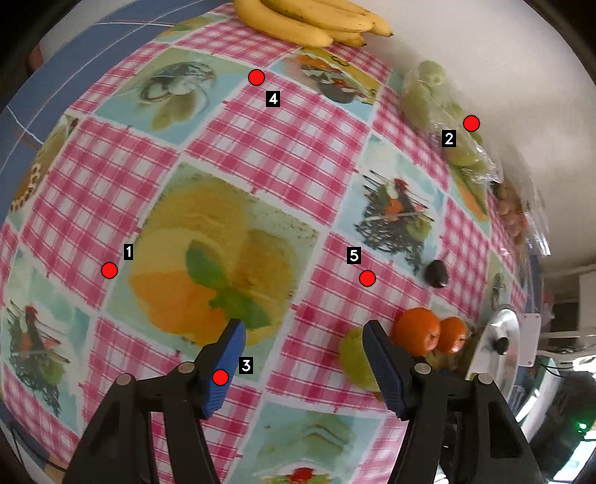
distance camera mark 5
The camera is separated from mark 5 by 0.177 meters.
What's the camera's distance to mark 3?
From the viewpoint of this photo, mark 3 is 0.069 meters away.
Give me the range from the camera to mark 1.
By my estimate, mark 1 is 0.112 meters from the camera.
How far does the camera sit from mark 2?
Looking through the camera, mark 2 is about 0.253 meters away.
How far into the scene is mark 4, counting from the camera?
The distance from the camera to mark 4 comes out to 0.164 meters.
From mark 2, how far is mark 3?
Mark 2 and mark 3 are 0.456 meters apart.
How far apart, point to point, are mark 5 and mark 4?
Measured in 3D, the distance from mark 5 to mark 4 is 0.213 meters.
